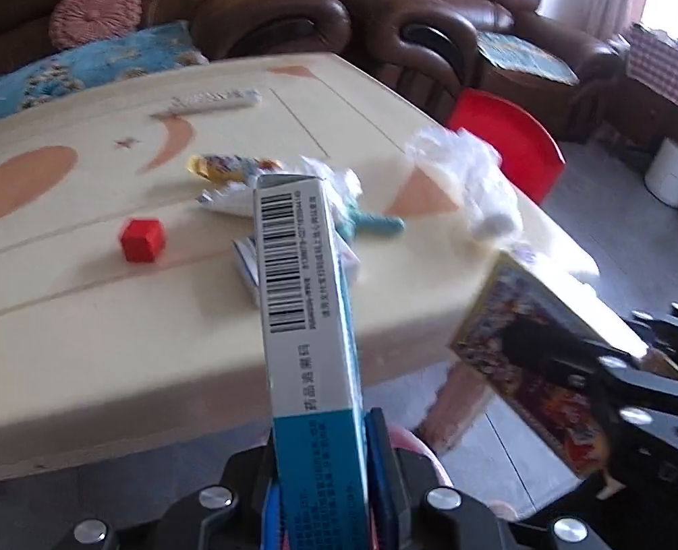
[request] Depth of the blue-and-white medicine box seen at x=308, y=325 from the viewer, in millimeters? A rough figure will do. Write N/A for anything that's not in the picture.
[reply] 91 mm.
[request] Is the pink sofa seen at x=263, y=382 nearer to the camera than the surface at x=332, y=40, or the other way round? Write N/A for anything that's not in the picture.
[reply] N/A
